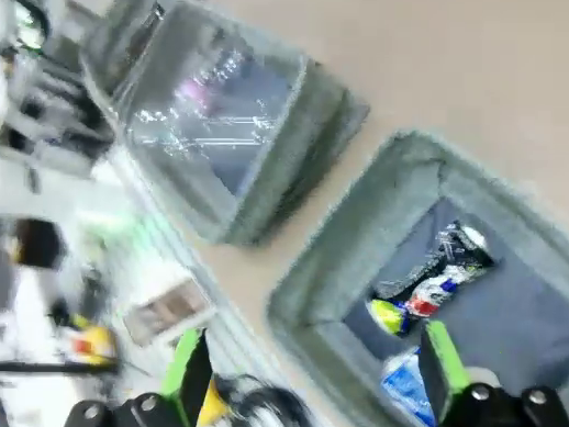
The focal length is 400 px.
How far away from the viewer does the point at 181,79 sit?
56.7 centimetres

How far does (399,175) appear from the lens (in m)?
0.357

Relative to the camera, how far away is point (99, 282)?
0.862 meters

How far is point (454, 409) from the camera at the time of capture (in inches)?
3.51

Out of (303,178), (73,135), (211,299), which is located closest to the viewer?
(303,178)

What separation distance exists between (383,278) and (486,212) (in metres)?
0.116

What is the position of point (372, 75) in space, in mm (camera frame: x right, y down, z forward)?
(100, -159, 428)

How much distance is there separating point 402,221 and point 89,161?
93.96 inches

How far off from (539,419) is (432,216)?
29.1cm

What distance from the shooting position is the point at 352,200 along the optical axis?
0.336 meters

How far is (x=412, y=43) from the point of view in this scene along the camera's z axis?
406 millimetres

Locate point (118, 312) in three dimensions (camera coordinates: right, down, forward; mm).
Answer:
(-382, 223, 832)

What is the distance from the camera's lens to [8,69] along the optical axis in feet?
6.609

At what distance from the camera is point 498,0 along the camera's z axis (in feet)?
1.159

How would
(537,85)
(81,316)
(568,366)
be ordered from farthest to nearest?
(81,316), (537,85), (568,366)

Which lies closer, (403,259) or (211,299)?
(403,259)

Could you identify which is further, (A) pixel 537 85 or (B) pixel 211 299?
(B) pixel 211 299

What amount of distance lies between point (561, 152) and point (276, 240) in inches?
12.74

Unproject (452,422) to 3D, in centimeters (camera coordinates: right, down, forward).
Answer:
(4.3, 5.4, 8.6)

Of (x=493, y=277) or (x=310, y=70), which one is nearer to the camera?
(x=493, y=277)

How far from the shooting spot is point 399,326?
34.3cm

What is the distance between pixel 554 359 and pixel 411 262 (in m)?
0.162

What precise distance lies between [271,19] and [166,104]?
0.672ft
